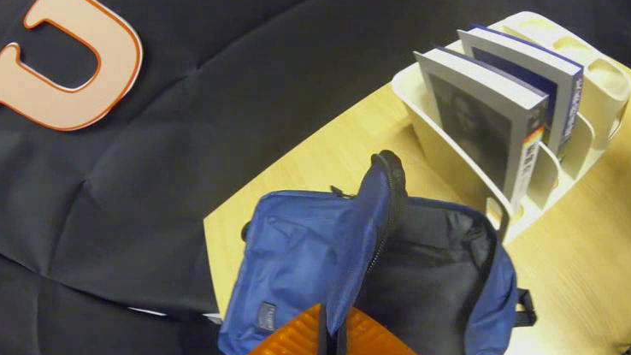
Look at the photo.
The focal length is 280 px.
Operator: Distance from camera to point (437, 92): does it exceed 17 cm?
Robot: yes
Operator: What depth does the camera see point (309, 266) at?
Robot: It's roughly 36.2 cm from the lens.
Operator: Range to point (510, 139)?
Robot: Depth: 21.0 cm.
Operator: How much distance separates the camera from point (213, 26)?
Robot: Roughly 34.4 cm from the viewpoint.
